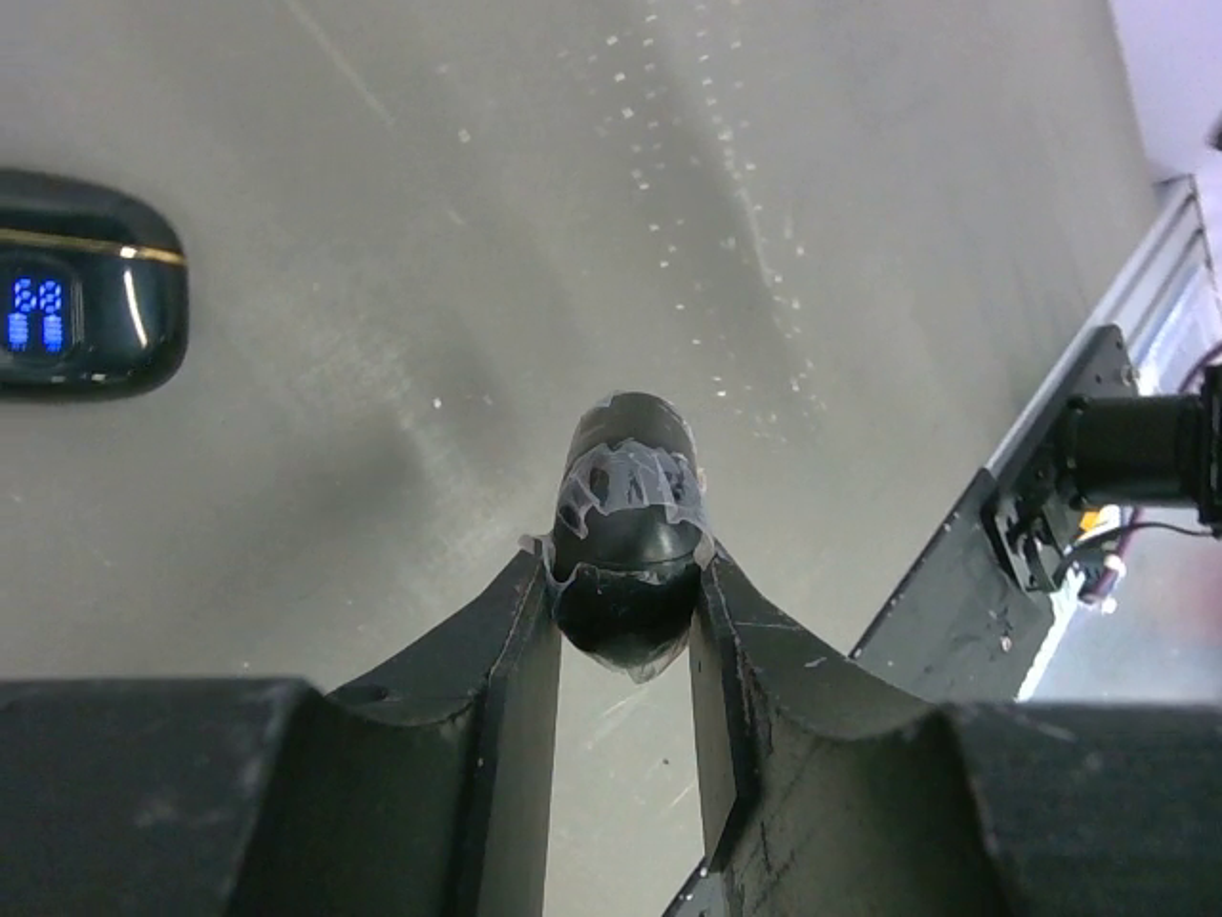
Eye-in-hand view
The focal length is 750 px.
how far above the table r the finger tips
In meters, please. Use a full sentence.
The tool tip's height over the table is 0.080 m.
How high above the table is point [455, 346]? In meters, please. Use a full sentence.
Measured up from the table, point [455, 346] is at 0.000 m.
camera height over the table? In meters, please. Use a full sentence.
The lens's height over the table is 0.200 m.
